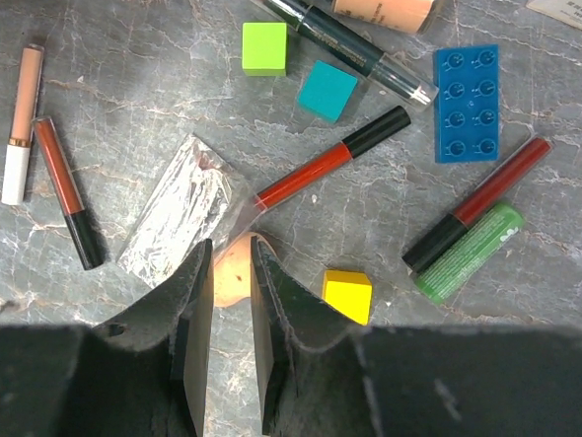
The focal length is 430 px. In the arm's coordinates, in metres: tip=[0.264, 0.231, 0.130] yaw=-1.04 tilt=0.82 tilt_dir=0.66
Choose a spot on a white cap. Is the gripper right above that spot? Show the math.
White cap: at (15, 173)
Going straight down, the gripper lands at: (255, 217)
Gap right in the image ≈ -0.159 m
Gap up in the image ≈ 0.025 m
Image right, in the arm's axes = (cos(yaw), sin(yaw)) = (cos(-1.04), sin(-1.04)) = (0.506, -0.862)
Image up, in the arm's axes = (-sin(yaw), cos(yaw)) = (0.862, 0.506)
Move = gap right * image right + gap up * image up = -0.159 * (0.506, -0.862) + 0.025 * (0.862, 0.506) = (-0.059, 0.150) m
Goal = tip + move = (0.264, 0.231) + (-0.059, 0.150) = (0.205, 0.381) m
Length of the move = sqrt((-0.059)^2 + 0.150^2) = 0.161 m
Lined up (within 0.02 m)? 0.161 >= 0.02, so no
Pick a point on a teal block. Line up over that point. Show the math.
Teal block: at (328, 87)
Going straight down, the gripper lands at: (255, 217)
Gap right in the image ≈ 0.040 m
Gap up in the image ≈ 0.073 m
Image right, in the arm's axes = (cos(yaw), sin(yaw)) = (cos(-1.04), sin(-1.04)) = (0.506, -0.862)
Image up, in the arm's axes = (-sin(yaw), cos(yaw)) = (0.862, 0.506)
Move = gap right * image right + gap up * image up = 0.040 * (0.506, -0.862) + 0.073 * (0.862, 0.506) = (0.083, 0.002) m
Goal = tip + move = (0.264, 0.231) + (0.083, 0.002) = (0.347, 0.233) m
Length of the move = sqrt(0.083^2 + 0.002^2) = 0.083 m
Lined up before the move (within 0.02 m)? 0.083 >= 0.02, so no
